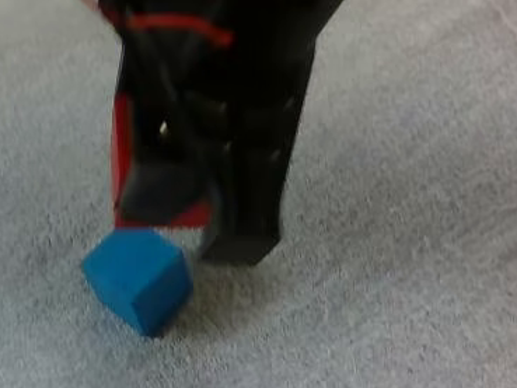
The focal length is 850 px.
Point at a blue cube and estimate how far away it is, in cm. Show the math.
Location: (135, 272)
Edges: (104, 238), (177, 312)
Apparent size = sqrt((177 - 104)**2 + (312 - 238)**2) = 104 px
Real size ~ 5.7 cm
Depth = focal length * real size / apparent size = 850 * 5.7 / 104 = 46.6 cm
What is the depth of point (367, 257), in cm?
47.2
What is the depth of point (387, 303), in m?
0.456
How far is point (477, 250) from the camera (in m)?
0.464
